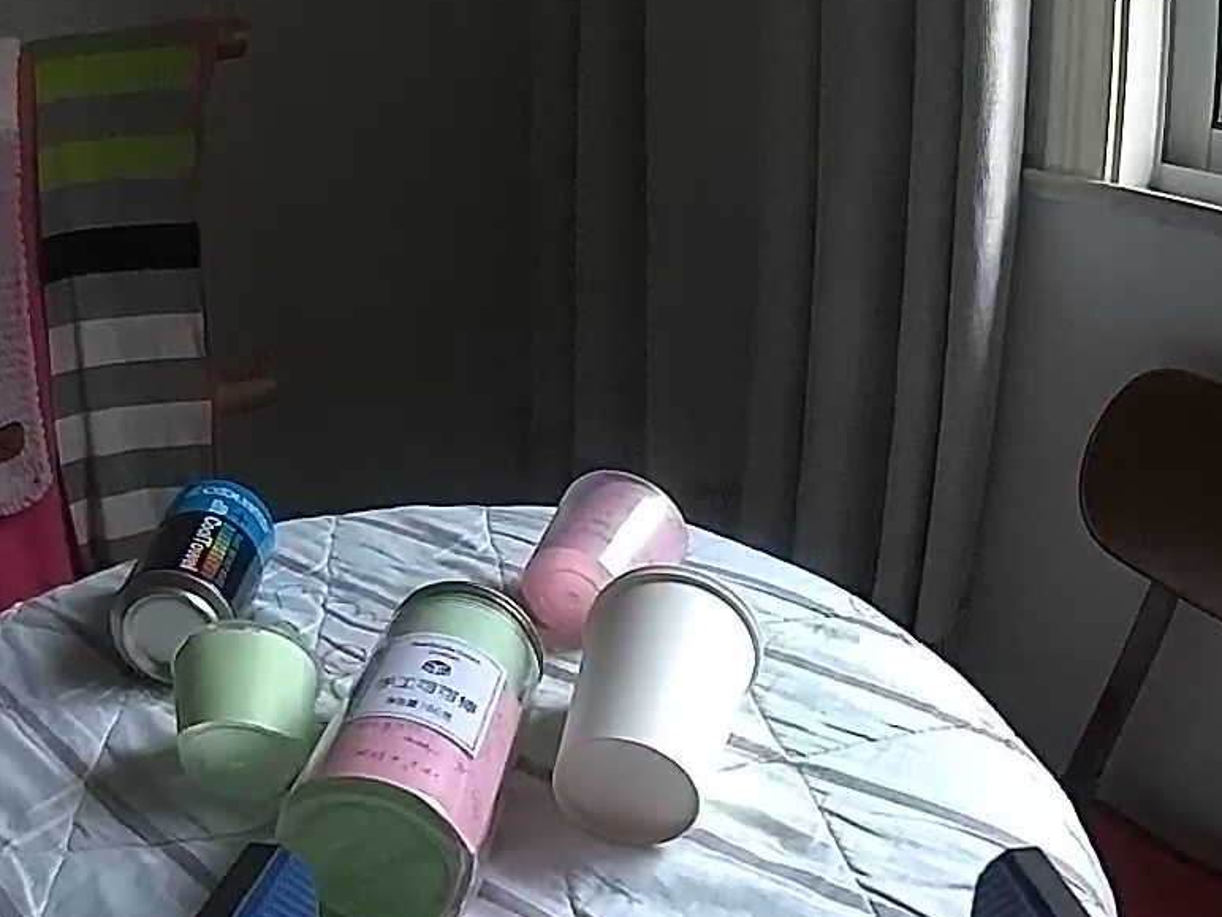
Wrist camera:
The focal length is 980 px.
[request] If you edit the photo so the pink-and-green can at (413, 756) and the pink cup at (603, 542) trade places, would the pink-and-green can at (413, 756) then be on the left or right of the pink cup at (603, 542)? Answer in JSON.
[reply] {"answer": "right"}
[request] Would a stick that only spans the distance from the camera to the pink-and-green can at (413, 756) be long enough to touch the pink cup at (603, 542) from the camera? Answer in JSON.
[reply] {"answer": "no"}
[request] Using only one horizontal arrow key, which one, left or right, walks a crosshair from the pink cup at (603, 542) onto the blue-black can at (189, 567)? Answer in JSON.
[reply] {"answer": "left"}
[request] Which should a helper touch first if told to work through the objects from right to left in this photo, the white paper cup at (659, 700) or the green cup at (239, 710)? Answer in JSON.
[reply] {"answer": "the white paper cup"}
[request] Would sliding the pink-and-green can at (413, 756) a little rightward in the image bring it nearer to the white paper cup at (659, 700)? Answer in JSON.
[reply] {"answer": "yes"}
